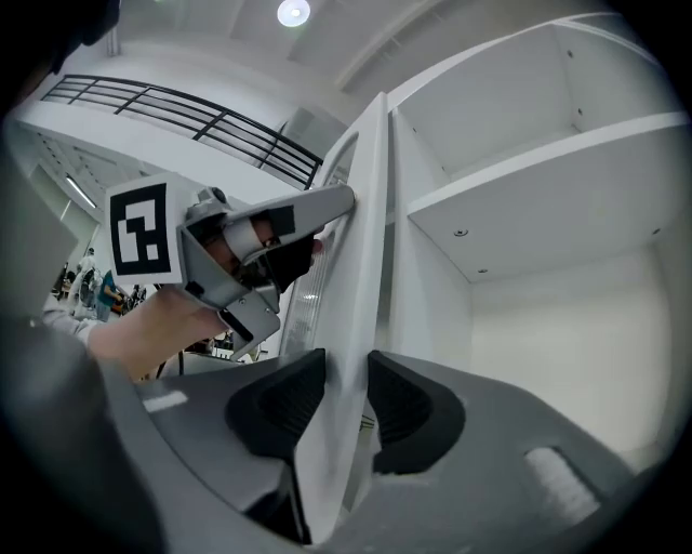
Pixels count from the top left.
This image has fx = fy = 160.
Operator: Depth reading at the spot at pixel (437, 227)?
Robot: Roughly 14.7 centimeters.
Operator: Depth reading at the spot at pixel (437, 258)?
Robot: Roughly 17.1 centimeters.
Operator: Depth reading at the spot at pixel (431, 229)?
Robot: Roughly 15.1 centimeters.
